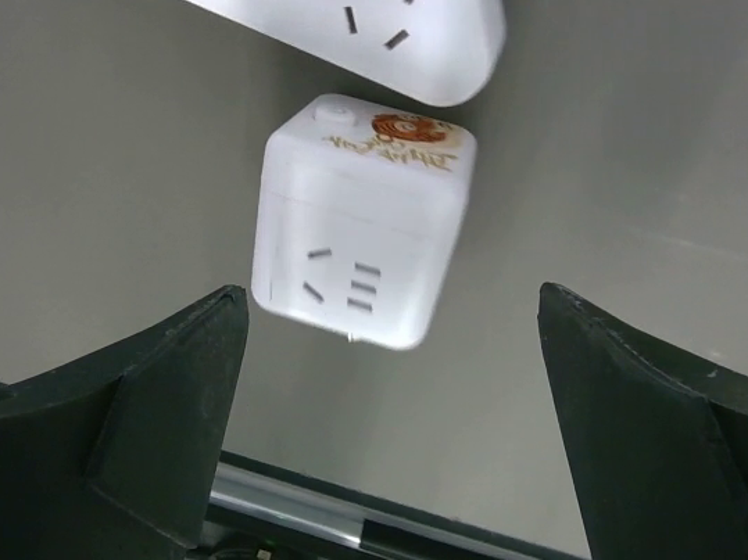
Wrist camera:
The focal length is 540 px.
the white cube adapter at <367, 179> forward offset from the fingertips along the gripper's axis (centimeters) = 1.8
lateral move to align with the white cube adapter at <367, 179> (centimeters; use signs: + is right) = -0.6
